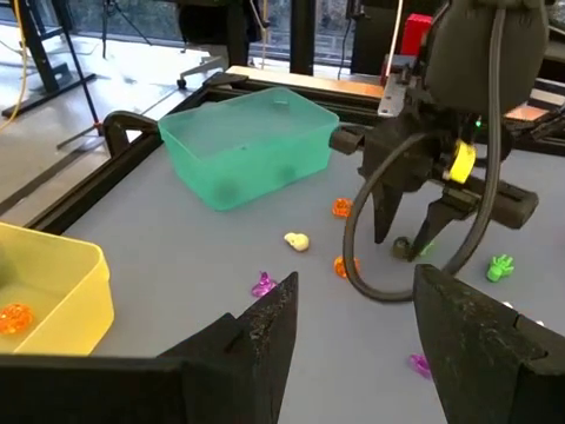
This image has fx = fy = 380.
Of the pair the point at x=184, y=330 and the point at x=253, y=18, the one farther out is the point at x=253, y=18.
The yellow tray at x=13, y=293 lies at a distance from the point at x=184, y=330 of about 0.5 feet.
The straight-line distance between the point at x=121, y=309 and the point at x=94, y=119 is 8.0 feet.
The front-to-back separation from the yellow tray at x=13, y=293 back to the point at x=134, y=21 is 9.8 feet.
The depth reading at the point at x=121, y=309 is 1.1 feet.
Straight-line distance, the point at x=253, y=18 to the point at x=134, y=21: 5.6 feet.
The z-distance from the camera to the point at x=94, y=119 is 8.0 feet.
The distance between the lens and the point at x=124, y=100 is 9.0 feet.
